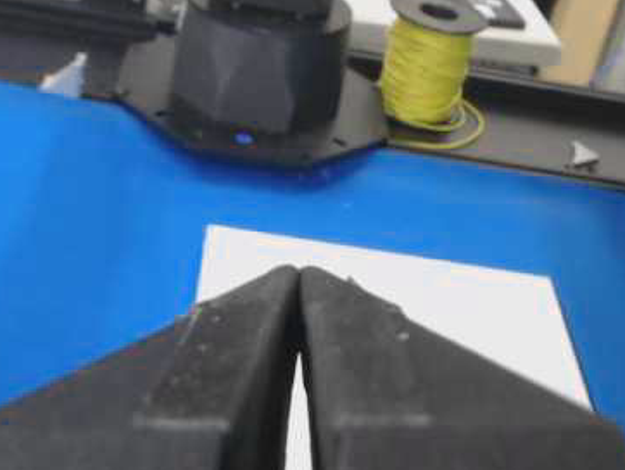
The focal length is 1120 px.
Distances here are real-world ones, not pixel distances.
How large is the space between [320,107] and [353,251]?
0.108m

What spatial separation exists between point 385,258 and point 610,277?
12.3 centimetres

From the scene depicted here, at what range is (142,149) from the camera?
0.641 m

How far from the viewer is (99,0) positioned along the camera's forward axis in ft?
2.709

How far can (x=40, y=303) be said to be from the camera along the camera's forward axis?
503 millimetres

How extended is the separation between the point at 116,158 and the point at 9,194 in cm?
7.0

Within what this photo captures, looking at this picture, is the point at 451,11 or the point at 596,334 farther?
the point at 451,11

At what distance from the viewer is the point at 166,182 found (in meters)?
0.612

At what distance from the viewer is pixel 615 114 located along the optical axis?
2.617 ft

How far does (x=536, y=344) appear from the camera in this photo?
0.542 m

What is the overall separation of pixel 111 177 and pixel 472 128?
0.854 ft

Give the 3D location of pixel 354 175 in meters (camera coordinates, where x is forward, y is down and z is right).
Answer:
(0.656, -0.035, 0.025)

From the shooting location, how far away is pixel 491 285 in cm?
58.0

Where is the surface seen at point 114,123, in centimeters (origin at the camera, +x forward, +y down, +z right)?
(66.4, -6.6, -11.7)

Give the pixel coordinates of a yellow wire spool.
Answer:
(435,59)

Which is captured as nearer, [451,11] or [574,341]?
[574,341]

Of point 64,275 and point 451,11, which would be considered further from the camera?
point 451,11

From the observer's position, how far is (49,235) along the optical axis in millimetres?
551
